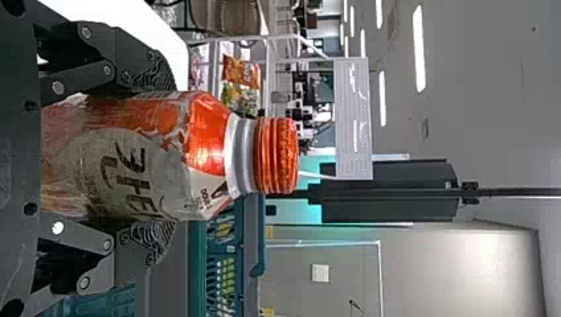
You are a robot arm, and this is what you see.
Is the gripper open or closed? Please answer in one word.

Closed

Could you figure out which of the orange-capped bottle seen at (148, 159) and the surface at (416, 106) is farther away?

The surface at (416, 106).

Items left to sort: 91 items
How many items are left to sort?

91 items

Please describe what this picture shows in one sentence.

The picture, which appears turned on its side, shows a dark robotic gripper with a bottle with an orange cap in an indoor space with ceiling lights, a teal basket or crate and packaged goods in the background.

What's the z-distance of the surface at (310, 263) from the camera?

Approx. 2.21 metres.

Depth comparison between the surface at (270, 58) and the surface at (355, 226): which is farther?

The surface at (355, 226).

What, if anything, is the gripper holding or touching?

The gripper is holding a bottle with an orange cap.

